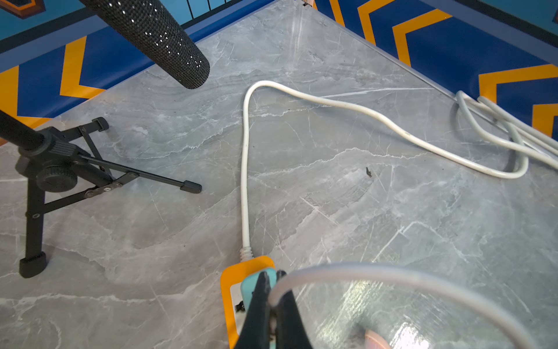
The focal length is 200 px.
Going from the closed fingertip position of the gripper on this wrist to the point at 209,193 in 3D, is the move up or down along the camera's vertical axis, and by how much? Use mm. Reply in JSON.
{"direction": "up", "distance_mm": 25}

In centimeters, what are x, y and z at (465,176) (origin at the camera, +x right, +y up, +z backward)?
(24.3, -0.7, -24.6)

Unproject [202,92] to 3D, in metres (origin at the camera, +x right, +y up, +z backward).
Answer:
(-0.108, 0.110, -0.298)

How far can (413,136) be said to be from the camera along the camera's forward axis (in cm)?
26.1

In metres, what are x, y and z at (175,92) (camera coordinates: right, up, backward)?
(-0.147, 0.110, -0.297)

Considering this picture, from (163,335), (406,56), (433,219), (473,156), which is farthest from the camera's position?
(406,56)

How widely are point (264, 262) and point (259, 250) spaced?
0.036 metres

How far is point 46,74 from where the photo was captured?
26.5cm

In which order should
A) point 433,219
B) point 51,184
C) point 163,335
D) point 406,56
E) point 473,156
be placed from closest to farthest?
point 51,184 → point 163,335 → point 433,219 → point 473,156 → point 406,56

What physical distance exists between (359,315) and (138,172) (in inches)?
9.72

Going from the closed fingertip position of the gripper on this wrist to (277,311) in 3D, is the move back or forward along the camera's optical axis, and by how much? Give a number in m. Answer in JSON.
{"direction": "back", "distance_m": 0.025}

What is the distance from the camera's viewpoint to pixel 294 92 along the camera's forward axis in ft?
0.967

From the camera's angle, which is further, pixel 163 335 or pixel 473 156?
pixel 473 156

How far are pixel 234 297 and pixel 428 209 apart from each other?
0.230 meters

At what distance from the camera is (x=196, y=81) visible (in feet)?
0.679

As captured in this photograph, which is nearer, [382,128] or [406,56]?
[382,128]

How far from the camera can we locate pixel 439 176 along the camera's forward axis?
24.6 cm

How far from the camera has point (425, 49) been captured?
1.170 ft

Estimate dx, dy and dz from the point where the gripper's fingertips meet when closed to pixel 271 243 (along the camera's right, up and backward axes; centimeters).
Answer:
(-0.2, -2.3, -11.5)

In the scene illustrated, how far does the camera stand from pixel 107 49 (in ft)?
0.957

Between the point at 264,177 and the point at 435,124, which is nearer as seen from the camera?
the point at 264,177

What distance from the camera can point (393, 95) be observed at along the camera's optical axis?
0.301 metres

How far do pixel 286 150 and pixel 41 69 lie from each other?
33.9 cm

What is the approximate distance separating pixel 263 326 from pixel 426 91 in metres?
0.379

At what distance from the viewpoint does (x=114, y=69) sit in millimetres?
313

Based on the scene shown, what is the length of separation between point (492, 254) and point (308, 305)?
0.205 meters

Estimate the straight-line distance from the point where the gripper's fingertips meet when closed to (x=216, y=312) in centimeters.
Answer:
12.8
